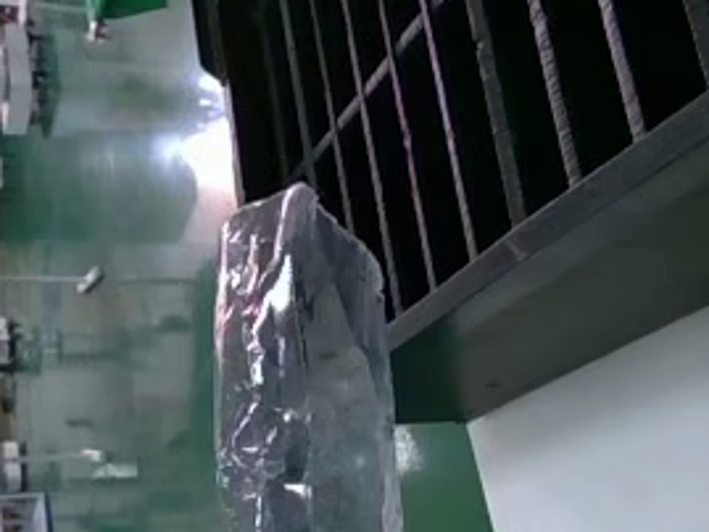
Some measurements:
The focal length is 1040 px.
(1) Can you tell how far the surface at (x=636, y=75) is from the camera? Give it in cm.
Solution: about 40.0 centimetres
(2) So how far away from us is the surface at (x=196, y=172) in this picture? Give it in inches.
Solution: about 157.1 inches
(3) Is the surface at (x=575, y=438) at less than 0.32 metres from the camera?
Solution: nope
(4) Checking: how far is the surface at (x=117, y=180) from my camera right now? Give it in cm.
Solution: about 513.2 centimetres
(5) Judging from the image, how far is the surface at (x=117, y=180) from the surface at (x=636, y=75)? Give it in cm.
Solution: about 491.6 centimetres
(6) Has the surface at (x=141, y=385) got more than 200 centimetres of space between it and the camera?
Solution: yep
